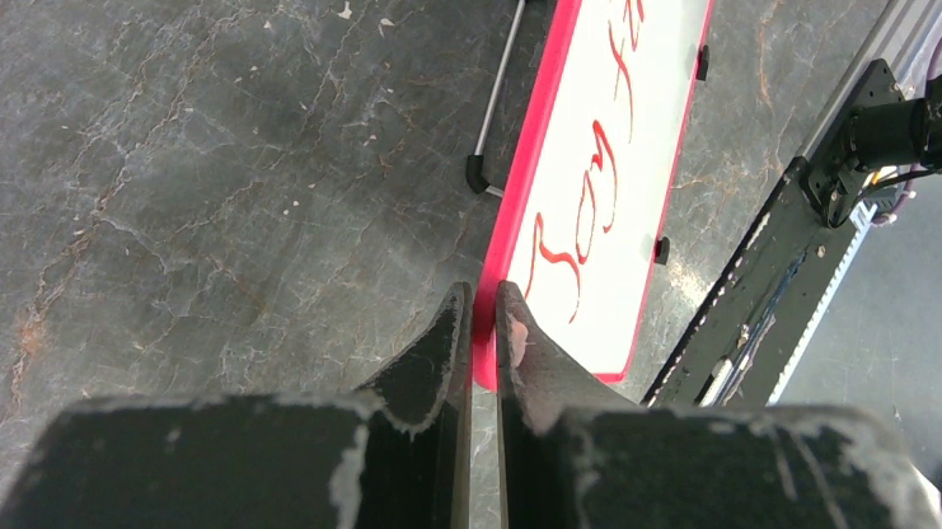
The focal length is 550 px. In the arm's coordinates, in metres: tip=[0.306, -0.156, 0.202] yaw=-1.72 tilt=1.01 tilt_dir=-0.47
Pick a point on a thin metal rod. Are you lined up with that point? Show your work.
Thin metal rod: pixel (518, 14)
Going straight down, the gripper lands at: (343, 273)
Error right in the image ≈ 0.117 m
Error up in the image ≈ 0.175 m
Image right, in the arm's axes = (cos(yaw), sin(yaw)) = (cos(-1.72), sin(-1.72)) = (-0.149, -0.989)
Image up, in the arm's axes = (-sin(yaw), cos(yaw)) = (0.989, -0.149)
Move = error right × image right + error up × image up = 0.117 × (-0.149, -0.989) + 0.175 × (0.989, -0.149) = (0.156, -0.142) m
New position = tip + move = (0.306, -0.156) + (0.156, -0.142) = (0.462, -0.298) m
Distance to move = √(0.156² + (-0.142)²) = 0.211 m
Lined up (within 0.02 m)? 0.211 ≥ 0.02, so no
